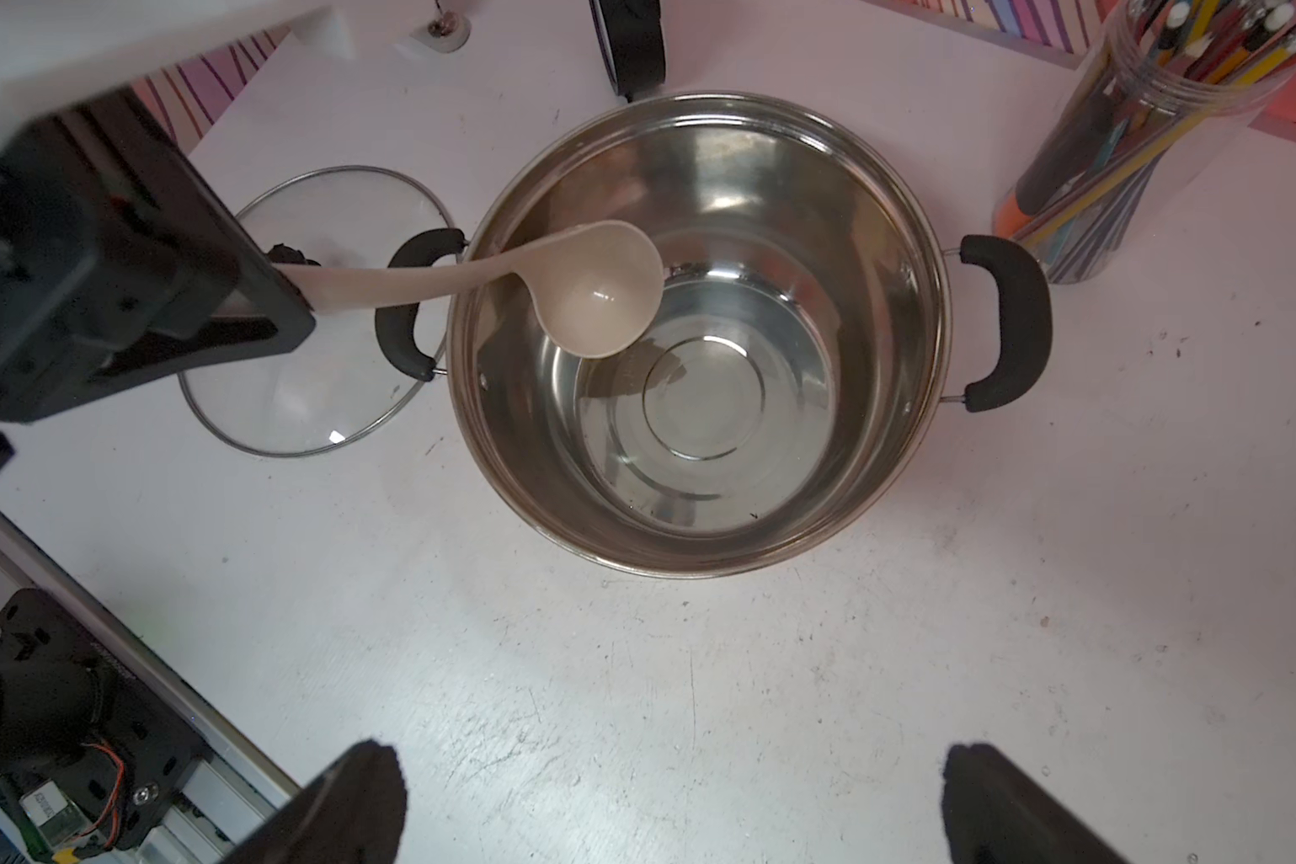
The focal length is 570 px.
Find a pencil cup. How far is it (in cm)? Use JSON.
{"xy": [1144, 125], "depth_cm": 28.9}
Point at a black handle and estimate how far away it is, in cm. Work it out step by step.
Position in the image: (1005, 258)
Endpoints: (1004, 239), (1009, 401)
Size in pixels = sqrt((1009 - 1004)^2 + (401 - 239)^2) = 162 px
Physical size ≈ 7.6 cm
Distance = focal length * physical size / size in pixels = 570 * 7.6 / 162 = 26.7 cm
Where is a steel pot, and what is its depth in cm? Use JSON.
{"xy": [696, 454], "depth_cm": 40.5}
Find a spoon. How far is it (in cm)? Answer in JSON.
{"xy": [589, 272], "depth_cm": 37.2}
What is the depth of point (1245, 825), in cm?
31.0
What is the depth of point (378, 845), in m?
0.083
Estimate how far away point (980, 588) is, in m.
0.357
